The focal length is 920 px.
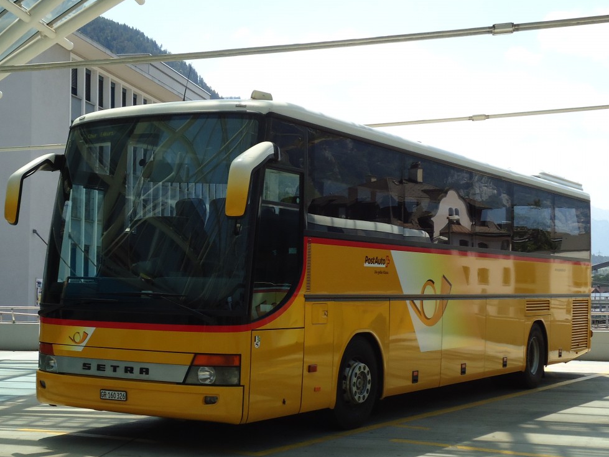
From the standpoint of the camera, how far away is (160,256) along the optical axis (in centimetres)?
873

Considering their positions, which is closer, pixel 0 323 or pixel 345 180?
pixel 345 180

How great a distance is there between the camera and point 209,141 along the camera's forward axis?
9.01 metres

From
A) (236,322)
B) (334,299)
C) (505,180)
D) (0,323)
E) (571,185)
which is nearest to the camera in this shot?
(236,322)

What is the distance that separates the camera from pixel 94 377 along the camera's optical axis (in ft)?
29.3

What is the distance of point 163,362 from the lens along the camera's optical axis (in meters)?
8.63

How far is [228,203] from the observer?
768 centimetres

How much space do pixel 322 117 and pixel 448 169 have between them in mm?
3471

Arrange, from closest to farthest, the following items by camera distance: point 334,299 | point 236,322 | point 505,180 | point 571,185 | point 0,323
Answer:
point 236,322 < point 334,299 < point 505,180 < point 571,185 < point 0,323

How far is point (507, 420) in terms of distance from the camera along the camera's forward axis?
11.7 m

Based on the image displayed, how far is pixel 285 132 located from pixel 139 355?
2.67 metres

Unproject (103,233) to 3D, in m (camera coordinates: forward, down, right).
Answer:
(9.04, 0.05, -1.98)

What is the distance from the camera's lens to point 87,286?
29.8 ft

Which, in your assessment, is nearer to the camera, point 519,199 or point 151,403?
point 151,403

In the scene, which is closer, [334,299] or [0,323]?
[334,299]

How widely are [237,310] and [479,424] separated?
424 cm

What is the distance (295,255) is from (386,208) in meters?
2.18

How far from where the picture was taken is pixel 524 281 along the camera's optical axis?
15.4 m

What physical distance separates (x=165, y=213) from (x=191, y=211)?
277 millimetres

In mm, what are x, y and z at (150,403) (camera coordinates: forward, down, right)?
(8602, 1638, -1448)

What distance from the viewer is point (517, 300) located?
49.8 feet

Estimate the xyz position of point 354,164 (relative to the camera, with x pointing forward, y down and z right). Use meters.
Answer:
(10.65, -0.73, 0.58)

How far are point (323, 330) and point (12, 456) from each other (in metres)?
3.37
